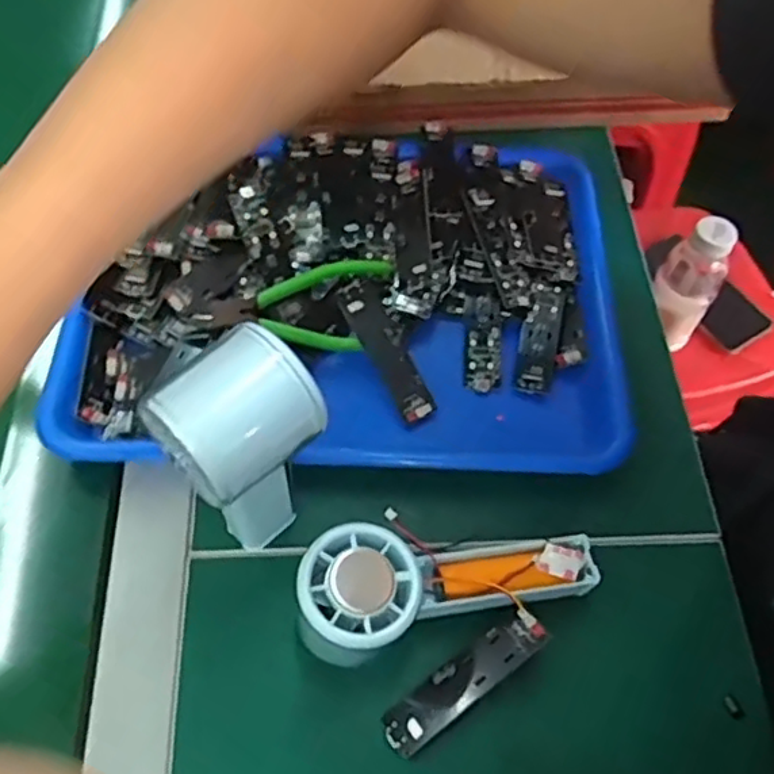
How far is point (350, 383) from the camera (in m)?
0.454
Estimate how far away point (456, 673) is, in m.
0.365
